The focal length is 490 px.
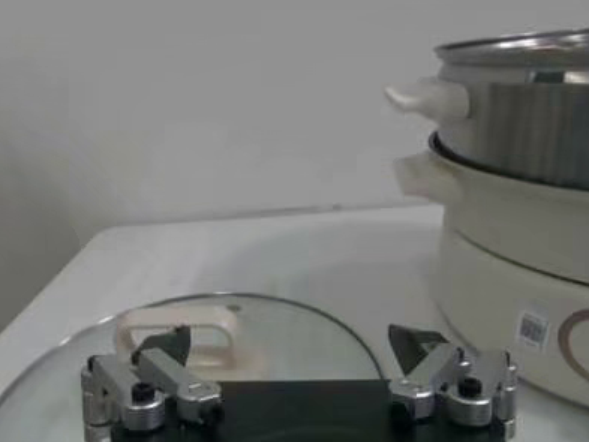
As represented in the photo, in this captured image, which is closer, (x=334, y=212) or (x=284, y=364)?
(x=284, y=364)

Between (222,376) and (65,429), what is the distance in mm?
116

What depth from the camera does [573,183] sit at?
0.269 metres

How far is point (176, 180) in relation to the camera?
686 millimetres

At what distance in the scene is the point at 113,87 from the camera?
2.099 ft

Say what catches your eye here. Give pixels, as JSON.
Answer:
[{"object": "glass lid", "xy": [53, 403]}]

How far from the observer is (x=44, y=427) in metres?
0.329

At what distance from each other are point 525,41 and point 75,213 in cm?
60.3

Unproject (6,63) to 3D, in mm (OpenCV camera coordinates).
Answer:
(-383, -209, 626)

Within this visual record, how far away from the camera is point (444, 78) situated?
13.50 inches

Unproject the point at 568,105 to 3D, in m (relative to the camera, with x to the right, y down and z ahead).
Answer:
(0.140, -0.059, 0.259)

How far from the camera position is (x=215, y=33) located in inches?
24.32

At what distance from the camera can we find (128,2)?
60.3cm

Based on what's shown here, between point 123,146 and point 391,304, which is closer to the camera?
point 391,304

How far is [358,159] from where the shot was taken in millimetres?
678

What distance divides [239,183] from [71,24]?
0.298 meters

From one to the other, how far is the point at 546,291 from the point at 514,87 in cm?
12.1

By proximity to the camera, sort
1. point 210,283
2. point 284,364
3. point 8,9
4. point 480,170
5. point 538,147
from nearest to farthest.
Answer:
1. point 538,147
2. point 480,170
3. point 284,364
4. point 210,283
5. point 8,9
